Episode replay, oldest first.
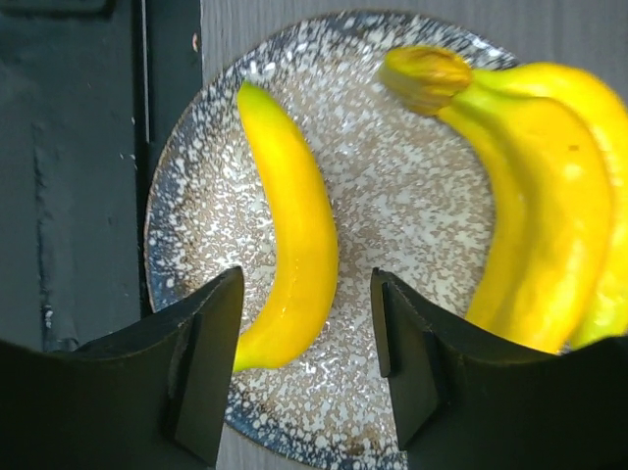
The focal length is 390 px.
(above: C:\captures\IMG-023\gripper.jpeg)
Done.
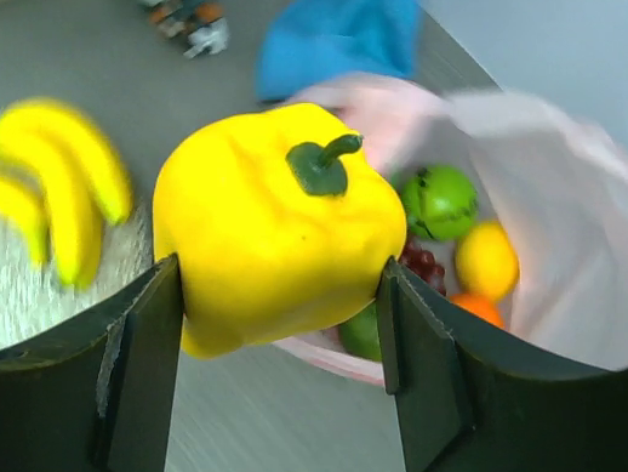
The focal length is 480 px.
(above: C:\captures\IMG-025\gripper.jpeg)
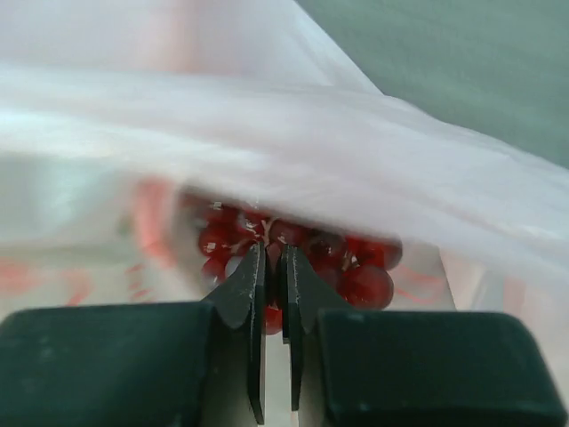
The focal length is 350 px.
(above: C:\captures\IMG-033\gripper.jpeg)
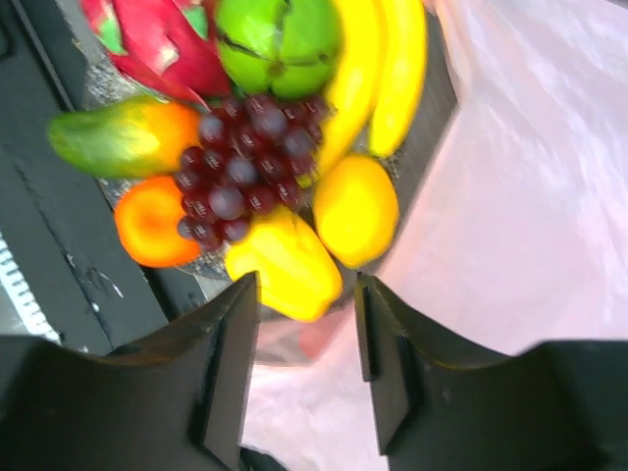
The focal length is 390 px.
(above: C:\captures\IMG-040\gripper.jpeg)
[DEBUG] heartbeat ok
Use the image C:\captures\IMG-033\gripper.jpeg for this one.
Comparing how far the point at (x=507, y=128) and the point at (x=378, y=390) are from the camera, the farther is the point at (x=507, y=128).
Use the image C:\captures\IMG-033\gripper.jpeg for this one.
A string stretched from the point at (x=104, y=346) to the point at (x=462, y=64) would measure 31.6 cm.
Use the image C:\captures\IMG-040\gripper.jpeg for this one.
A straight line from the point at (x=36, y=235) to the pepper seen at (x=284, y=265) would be 25.2 cm long.
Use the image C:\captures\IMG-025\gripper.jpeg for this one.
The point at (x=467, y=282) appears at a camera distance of 49.8 cm.
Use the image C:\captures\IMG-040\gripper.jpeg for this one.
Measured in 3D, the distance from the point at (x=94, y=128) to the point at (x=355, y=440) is 28.4 cm.
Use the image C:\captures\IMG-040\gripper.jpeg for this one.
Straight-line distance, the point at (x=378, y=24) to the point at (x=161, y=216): 20.7 cm.
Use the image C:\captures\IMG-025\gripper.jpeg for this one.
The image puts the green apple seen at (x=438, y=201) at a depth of 46.3 cm.
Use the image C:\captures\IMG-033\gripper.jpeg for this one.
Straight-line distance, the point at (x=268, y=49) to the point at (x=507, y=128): 20.3 cm.
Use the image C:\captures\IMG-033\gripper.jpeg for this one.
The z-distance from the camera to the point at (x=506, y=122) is 28.0 cm.
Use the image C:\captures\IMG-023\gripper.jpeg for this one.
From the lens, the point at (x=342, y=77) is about 23.0 cm away.
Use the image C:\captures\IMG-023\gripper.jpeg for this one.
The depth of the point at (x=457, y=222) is 23.7 cm.
